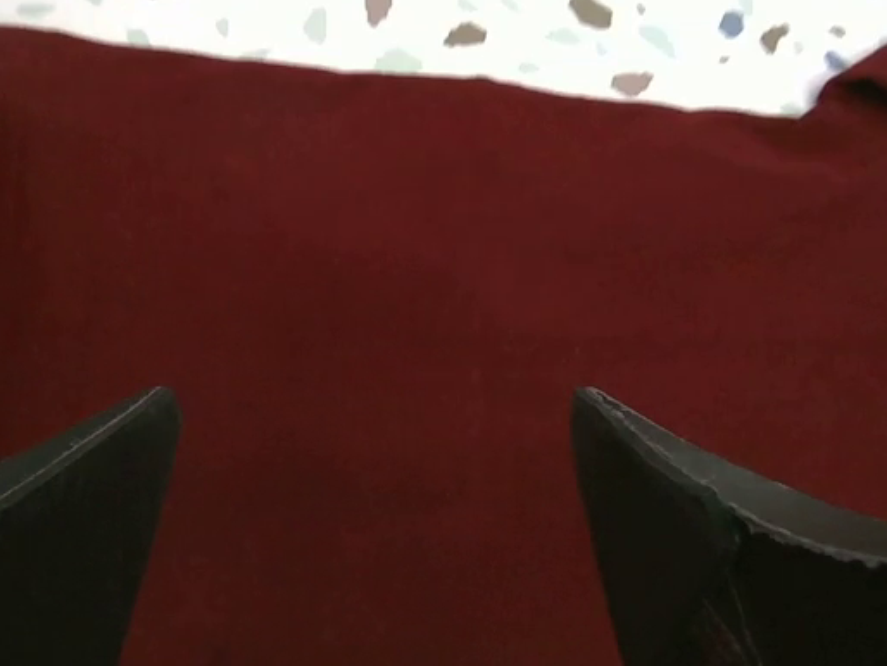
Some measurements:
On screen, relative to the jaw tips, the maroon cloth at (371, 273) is higher.
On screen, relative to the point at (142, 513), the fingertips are higher.
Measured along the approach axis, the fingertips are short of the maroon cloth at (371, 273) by 89 mm.
